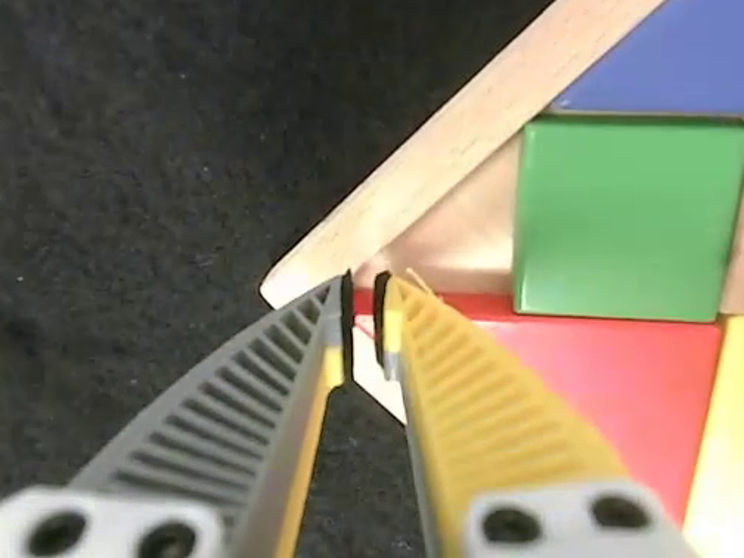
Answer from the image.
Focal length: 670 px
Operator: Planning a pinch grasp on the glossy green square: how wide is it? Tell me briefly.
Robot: The true width of the glossy green square is 1.5 in.
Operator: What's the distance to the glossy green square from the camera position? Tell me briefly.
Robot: Looking through the camera, the glossy green square is about 4.7 in away.
